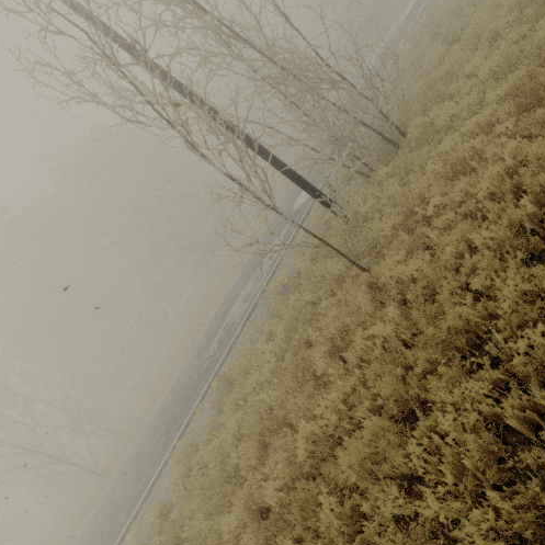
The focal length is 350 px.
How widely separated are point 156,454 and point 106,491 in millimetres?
6712

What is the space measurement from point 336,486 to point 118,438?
73.3ft

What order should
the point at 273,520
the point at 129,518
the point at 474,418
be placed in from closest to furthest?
the point at 474,418, the point at 273,520, the point at 129,518

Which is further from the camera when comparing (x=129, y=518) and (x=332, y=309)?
(x=129, y=518)

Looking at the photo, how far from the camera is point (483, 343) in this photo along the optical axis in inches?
181

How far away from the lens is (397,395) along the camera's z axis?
15.8 feet

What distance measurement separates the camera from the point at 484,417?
3881 mm

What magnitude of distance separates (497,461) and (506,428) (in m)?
0.36

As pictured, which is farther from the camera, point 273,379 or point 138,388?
point 138,388

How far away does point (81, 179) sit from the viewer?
31.7 m

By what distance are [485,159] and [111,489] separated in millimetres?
20189

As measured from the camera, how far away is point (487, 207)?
18.7ft

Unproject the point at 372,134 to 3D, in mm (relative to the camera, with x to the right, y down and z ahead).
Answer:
(4166, -5725, 14213)

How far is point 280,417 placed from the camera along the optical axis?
747 centimetres

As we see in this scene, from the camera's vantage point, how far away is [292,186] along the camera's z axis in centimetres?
2388

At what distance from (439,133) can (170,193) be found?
27.9 m

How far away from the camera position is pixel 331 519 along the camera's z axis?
449cm

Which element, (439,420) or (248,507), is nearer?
(439,420)

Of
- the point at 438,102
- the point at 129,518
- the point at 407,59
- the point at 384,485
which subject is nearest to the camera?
the point at 384,485

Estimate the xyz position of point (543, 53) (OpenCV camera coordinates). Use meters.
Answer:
(5.29, -4.28, 6.46)

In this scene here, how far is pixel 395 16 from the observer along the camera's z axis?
1175 inches
